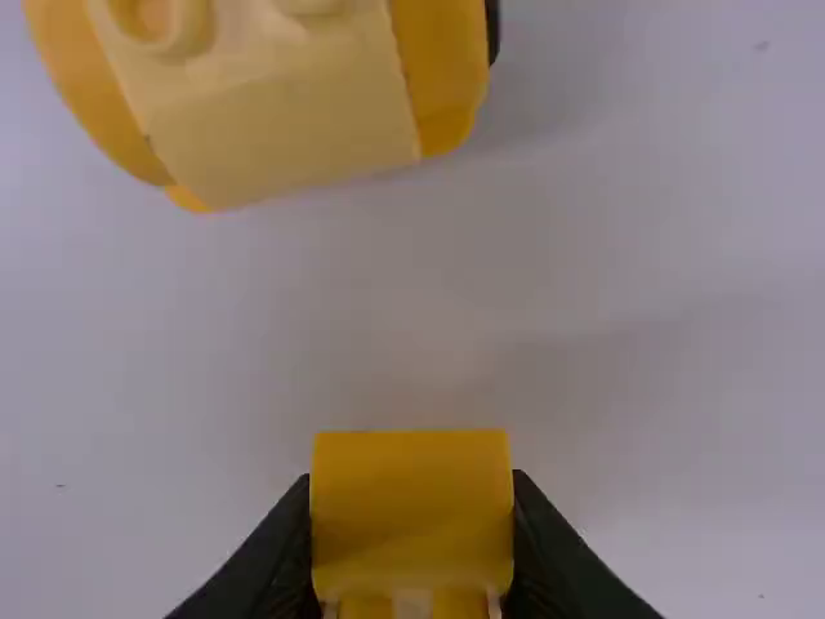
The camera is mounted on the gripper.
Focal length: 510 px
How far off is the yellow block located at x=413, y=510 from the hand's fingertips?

0.016 meters

